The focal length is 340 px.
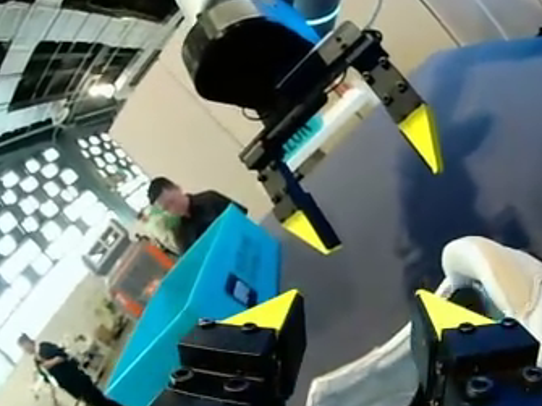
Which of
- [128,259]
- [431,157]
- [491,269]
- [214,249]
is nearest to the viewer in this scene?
[491,269]

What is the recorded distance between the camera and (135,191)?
7.12 metres

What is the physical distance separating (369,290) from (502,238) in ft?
0.55

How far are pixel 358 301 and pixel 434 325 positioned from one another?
313mm

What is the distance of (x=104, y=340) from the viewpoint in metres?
5.74

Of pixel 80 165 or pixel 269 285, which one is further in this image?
pixel 80 165

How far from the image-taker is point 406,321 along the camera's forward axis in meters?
0.29

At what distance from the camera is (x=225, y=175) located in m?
2.58

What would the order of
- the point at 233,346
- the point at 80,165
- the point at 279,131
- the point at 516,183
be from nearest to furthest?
the point at 233,346
the point at 279,131
the point at 516,183
the point at 80,165

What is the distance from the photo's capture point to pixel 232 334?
8.7 centimetres

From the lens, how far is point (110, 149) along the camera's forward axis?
7143 millimetres

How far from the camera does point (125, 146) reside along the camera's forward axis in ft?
8.58

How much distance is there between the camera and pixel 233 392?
6.9 centimetres

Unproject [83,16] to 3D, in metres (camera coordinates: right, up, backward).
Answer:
(-4.093, 3.445, -5.453)

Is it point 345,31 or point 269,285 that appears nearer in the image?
point 345,31

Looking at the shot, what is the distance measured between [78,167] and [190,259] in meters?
7.22

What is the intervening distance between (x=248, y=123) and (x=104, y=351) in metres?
5.81

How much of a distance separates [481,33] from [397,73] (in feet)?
7.22

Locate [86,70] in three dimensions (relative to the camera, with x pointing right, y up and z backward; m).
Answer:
(-4.432, 2.760, -6.637)

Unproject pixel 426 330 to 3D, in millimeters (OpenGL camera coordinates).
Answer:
(42, -38, -87)

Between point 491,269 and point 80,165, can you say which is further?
point 80,165

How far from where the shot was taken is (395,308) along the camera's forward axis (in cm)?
31.7

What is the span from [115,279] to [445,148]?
3596 millimetres
